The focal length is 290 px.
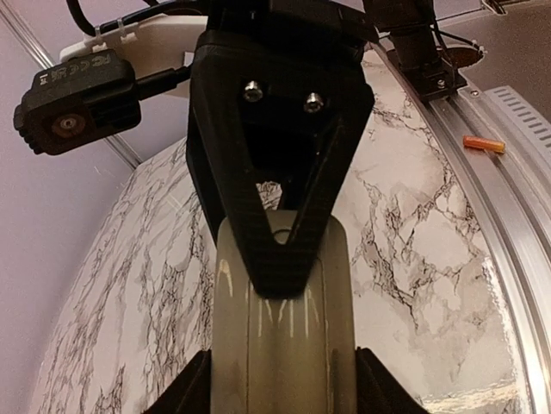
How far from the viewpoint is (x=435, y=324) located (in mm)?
165

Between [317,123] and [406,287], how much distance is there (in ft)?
0.489

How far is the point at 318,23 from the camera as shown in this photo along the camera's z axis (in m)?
0.083

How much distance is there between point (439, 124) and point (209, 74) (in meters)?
0.285

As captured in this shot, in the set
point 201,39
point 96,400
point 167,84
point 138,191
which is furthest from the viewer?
point 138,191

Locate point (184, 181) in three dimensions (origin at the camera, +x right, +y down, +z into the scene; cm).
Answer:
(-17.5, -5.7, 51.0)

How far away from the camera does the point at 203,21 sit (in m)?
0.099

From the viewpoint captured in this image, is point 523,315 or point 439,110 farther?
point 439,110

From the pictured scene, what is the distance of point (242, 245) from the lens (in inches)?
3.27

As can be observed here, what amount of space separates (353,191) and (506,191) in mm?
147

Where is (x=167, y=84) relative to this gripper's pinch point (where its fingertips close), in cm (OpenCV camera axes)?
(-4.9, -10.7, 1.5)

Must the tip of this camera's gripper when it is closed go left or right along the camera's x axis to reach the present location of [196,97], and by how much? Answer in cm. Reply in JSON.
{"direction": "left", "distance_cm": 2.7}

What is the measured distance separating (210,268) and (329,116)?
0.259 metres

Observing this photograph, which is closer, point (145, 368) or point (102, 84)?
point (102, 84)

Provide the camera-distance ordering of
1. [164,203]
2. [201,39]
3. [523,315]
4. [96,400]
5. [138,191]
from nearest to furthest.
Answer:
[201,39] < [523,315] < [96,400] < [164,203] < [138,191]

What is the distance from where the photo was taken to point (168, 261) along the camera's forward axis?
1.216 ft

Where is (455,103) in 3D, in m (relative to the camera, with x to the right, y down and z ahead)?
(0.207, -0.129, 0.284)

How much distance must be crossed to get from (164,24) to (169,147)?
2.223 ft

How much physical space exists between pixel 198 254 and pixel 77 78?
0.926ft

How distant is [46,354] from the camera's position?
40.3cm

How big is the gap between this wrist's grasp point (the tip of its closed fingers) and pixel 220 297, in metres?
0.033

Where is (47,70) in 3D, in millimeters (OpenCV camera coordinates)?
(-92, -56, 80)

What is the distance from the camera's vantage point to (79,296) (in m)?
0.462

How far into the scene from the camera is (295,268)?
0.086 metres

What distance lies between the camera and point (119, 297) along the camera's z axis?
38.0 cm

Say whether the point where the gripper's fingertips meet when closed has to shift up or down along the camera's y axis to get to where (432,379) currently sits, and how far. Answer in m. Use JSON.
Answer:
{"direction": "down", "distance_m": 0.050}

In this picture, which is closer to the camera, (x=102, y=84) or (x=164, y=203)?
(x=102, y=84)
